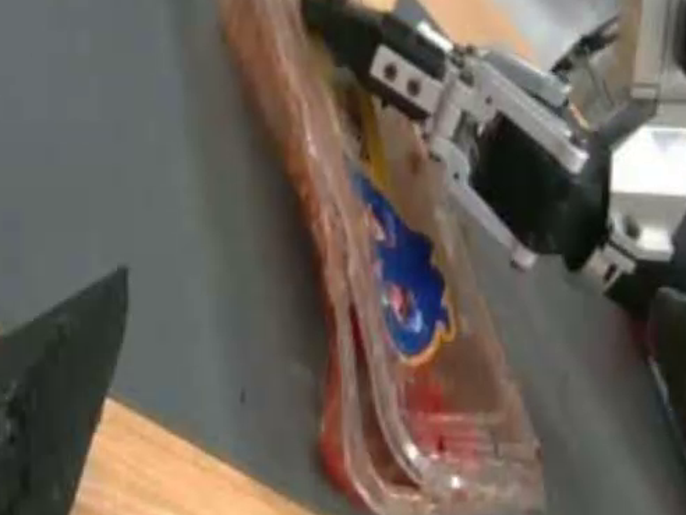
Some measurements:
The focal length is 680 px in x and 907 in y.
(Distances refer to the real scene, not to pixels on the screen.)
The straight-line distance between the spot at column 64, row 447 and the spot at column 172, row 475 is 3.0 inches.
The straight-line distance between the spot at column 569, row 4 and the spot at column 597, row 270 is 133.9 inches.
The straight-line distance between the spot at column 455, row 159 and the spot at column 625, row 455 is 10.4 inches.
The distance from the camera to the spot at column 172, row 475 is 6.9 inches.
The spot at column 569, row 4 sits 132.8 inches from the camera.
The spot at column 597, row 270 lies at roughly 10.3 inches from the camera.
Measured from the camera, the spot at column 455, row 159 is 10.2 inches away.
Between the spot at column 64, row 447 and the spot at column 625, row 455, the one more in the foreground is the spot at column 64, row 447.
